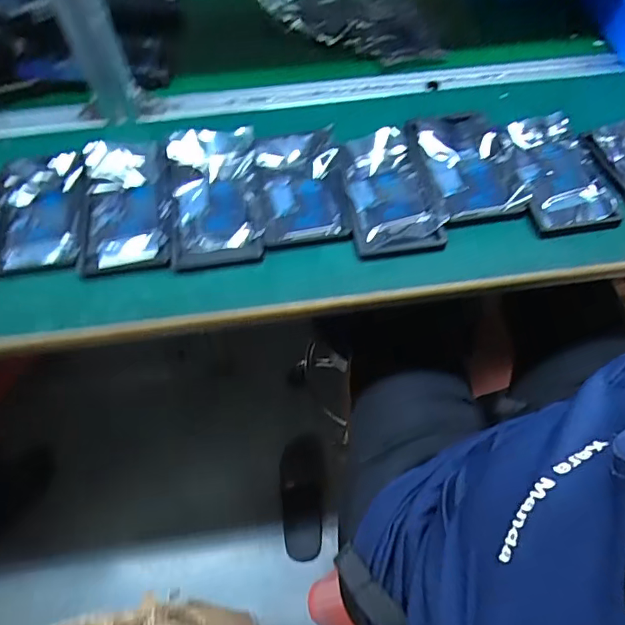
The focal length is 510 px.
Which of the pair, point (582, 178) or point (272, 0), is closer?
point (582, 178)

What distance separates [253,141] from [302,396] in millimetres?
753

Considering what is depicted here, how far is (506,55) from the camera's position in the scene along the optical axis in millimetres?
712

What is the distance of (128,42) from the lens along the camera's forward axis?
2.210 feet

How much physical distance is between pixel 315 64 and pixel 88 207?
1.149 ft

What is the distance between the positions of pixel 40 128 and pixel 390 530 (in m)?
0.625

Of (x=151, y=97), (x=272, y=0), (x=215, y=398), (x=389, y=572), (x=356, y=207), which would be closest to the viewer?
(x=389, y=572)

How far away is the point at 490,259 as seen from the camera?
52.2 cm

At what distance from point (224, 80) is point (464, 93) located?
304mm

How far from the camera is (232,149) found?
0.577 metres

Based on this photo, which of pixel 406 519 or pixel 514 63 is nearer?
pixel 406 519

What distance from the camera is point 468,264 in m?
0.520

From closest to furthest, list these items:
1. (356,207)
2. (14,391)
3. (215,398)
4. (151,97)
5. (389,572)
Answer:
1. (389,572)
2. (356,207)
3. (151,97)
4. (14,391)
5. (215,398)

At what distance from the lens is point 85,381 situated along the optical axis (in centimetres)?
106.8

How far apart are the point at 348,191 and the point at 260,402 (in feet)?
2.467

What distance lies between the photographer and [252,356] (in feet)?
3.796

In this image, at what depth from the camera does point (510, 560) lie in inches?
8.70

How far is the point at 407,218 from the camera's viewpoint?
0.540 meters

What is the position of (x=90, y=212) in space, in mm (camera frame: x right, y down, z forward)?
(-246, -110, 564)

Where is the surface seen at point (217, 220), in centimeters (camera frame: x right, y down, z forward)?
(-10.1, -9.8, 54.3)

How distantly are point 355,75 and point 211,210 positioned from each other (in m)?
0.288

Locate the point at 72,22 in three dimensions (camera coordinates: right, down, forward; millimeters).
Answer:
(-246, -296, 522)
